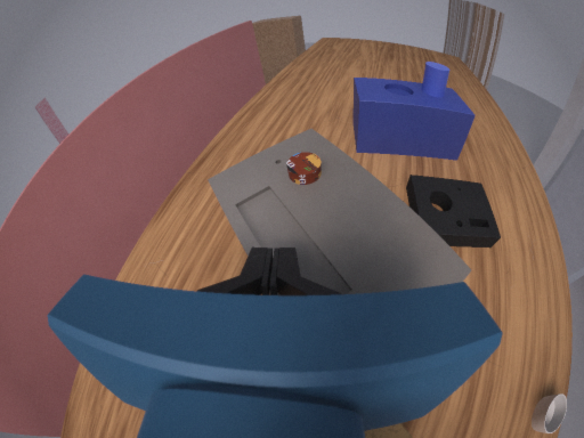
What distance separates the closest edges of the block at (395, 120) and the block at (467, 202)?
Approx. 2.2 in.
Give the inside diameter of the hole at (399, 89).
Approx. 1.4 in.
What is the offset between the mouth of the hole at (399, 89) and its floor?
Approx. 0.3 in.
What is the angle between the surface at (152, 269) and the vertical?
Approx. 90 deg.
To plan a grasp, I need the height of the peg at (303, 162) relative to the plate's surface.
Approx. 0.4 in.
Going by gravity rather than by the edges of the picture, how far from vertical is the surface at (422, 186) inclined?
Approx. 90 deg.
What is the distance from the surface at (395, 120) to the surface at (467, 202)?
Approx. 4.6 in.
